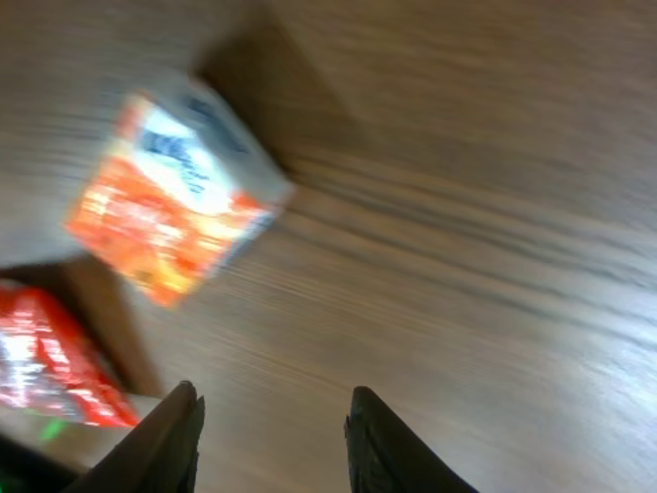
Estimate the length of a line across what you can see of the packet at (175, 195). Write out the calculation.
True span: about 5.3 cm
Opposite edges: (115, 135), (233, 253)
Span in the image = sqrt((233 - 115)^2 + (253 - 135)^2) = 167 px
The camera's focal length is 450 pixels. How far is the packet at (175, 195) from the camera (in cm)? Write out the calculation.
Distance = focal length * true span / span in the image = 450 * 5.3 / 167 = 14.3 cm
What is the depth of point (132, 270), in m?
0.173
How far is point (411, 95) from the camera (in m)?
0.124
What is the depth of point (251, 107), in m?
0.146
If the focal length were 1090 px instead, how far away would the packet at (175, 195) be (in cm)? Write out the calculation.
Distance = focal length * true span / span in the image = 1090 * 5.3 / 167 = 34.6 cm
